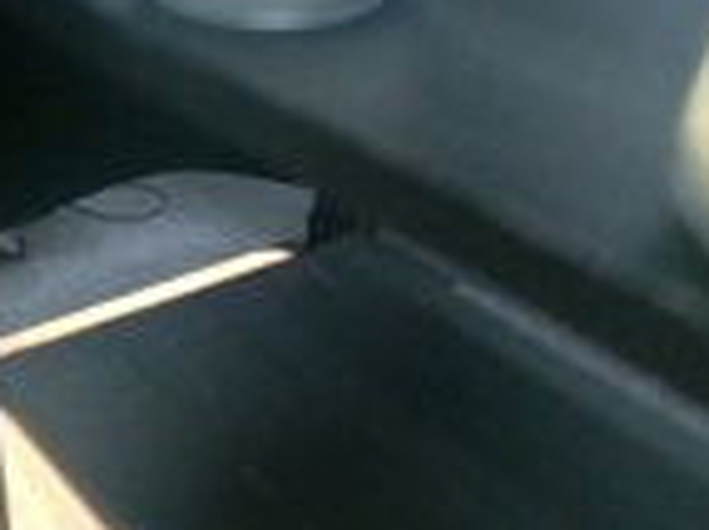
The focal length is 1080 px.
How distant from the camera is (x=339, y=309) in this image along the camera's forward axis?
0.447 meters

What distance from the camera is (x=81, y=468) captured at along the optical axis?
0.349m

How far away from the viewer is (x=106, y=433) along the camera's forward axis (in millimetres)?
364

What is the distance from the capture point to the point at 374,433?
0.376 metres

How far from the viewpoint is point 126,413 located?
0.374 metres

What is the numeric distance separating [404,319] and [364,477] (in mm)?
102

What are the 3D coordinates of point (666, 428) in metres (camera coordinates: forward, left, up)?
(0.399, -0.113, -0.060)

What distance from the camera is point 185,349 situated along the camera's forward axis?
409 mm

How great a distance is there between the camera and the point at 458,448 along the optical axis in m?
0.374

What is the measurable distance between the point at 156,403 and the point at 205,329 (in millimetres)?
49

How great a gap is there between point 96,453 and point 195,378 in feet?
0.169

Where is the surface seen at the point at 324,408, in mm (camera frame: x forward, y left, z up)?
(386, 11, -52)

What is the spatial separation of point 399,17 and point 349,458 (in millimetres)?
151

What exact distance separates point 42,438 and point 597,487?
18.9 centimetres

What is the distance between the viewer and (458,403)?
39.7 cm

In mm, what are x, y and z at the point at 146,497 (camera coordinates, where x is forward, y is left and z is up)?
(337, 67, -75)

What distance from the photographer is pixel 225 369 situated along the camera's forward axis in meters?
0.401

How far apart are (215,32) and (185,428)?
0.156 metres
